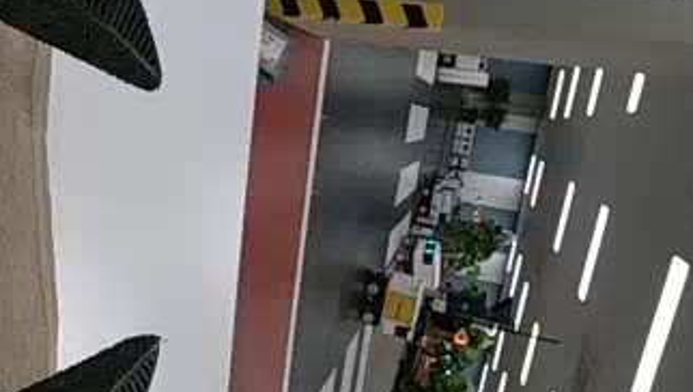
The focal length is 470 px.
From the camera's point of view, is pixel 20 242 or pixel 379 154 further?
pixel 379 154

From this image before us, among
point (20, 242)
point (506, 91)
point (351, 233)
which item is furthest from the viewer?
point (506, 91)

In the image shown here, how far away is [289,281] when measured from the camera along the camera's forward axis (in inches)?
121.66

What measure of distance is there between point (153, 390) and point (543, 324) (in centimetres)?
869.5

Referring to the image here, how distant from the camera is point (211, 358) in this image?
1.726 feet

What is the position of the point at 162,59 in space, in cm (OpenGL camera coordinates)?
(-14.3, 10.6, -36.6)

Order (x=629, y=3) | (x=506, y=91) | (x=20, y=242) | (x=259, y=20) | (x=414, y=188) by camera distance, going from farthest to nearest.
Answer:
(x=506, y=91) > (x=414, y=188) > (x=629, y=3) > (x=259, y=20) > (x=20, y=242)

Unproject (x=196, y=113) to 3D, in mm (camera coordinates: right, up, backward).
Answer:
(-135, 74, -423)

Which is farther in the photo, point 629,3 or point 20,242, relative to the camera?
point 629,3

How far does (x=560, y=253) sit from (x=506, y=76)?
23.820ft

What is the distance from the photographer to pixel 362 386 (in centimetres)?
671.0

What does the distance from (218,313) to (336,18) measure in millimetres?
1782

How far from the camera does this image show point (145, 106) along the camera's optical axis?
1.180 ft

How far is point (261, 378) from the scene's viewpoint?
9.540 ft

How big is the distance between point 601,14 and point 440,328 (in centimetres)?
1229.6

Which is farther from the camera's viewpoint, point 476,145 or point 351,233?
point 476,145

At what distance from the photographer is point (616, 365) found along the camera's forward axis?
439.1 centimetres

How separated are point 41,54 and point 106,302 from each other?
18.9 centimetres

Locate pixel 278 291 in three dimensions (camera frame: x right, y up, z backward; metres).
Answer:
(-0.431, -0.610, -2.951)

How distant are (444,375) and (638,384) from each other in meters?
7.835

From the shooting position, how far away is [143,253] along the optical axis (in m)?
0.387

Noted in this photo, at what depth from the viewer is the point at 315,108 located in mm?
2989

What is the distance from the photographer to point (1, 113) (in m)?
0.241
